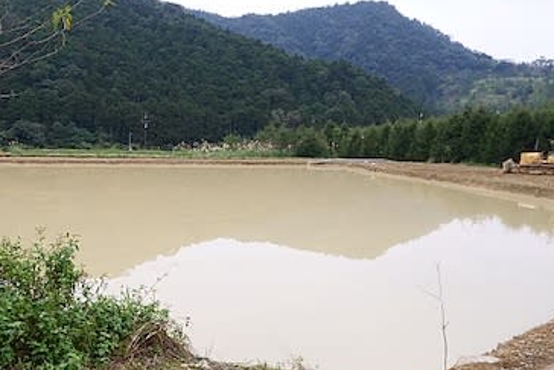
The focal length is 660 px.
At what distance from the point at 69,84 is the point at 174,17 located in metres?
15.2

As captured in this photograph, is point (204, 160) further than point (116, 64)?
No

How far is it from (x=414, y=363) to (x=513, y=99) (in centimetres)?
5330

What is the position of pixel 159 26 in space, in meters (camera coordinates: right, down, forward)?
(-8.63, -11.42, 46.79)

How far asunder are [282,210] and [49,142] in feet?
84.6

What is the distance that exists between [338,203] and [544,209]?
14.6 feet

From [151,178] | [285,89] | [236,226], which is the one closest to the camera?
[236,226]

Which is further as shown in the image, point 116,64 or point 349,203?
point 116,64

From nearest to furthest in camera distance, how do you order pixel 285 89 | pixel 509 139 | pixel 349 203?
1. pixel 349 203
2. pixel 509 139
3. pixel 285 89

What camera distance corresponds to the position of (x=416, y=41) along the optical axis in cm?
7951

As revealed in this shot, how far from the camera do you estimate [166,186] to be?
18.1 m

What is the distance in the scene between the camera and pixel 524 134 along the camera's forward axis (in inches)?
970

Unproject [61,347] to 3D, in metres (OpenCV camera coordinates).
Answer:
(-1.20, 0.90, 3.52)

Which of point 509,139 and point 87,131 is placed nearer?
point 509,139

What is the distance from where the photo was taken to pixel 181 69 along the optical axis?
144ft

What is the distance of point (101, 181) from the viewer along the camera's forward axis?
18588 mm

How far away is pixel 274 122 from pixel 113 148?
1128 cm

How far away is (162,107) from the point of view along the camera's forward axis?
40.3 metres

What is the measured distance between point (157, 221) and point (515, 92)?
53.9 m

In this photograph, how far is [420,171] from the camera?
23339 millimetres

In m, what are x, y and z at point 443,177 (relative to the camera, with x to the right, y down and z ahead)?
(5.12, -0.23, 21.45)

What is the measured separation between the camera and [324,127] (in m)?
40.0

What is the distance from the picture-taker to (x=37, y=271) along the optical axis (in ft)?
13.1
